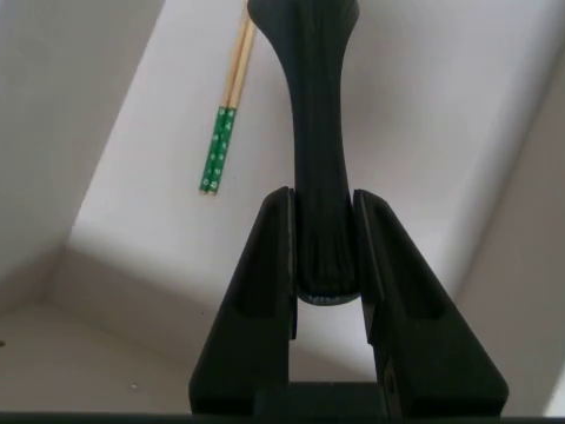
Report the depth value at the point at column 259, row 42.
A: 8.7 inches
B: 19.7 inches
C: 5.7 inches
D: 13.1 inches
D
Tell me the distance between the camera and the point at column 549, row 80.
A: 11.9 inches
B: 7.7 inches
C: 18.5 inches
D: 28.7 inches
A
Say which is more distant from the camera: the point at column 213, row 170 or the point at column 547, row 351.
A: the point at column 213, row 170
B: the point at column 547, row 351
A
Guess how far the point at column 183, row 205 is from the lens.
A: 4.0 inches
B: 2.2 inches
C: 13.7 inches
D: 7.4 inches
C
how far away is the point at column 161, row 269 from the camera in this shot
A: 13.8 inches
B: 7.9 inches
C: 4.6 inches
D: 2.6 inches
A
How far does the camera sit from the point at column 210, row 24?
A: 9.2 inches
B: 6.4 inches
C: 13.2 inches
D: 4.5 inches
C
